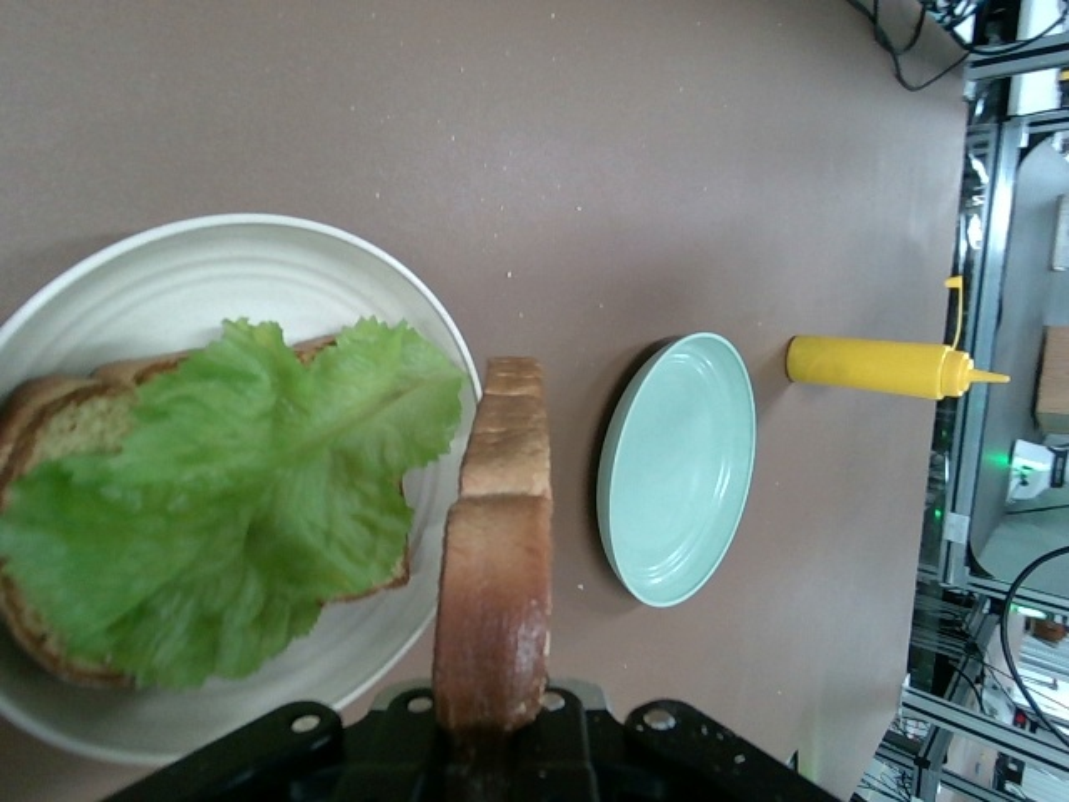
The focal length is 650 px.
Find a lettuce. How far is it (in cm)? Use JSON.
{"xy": [236, 483], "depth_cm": 21.7}
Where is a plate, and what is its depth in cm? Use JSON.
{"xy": [201, 266], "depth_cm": 22.8}
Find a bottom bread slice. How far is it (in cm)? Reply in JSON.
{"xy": [52, 420], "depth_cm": 19.4}
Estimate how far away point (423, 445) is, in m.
0.27
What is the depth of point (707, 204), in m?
0.50
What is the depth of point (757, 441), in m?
0.63
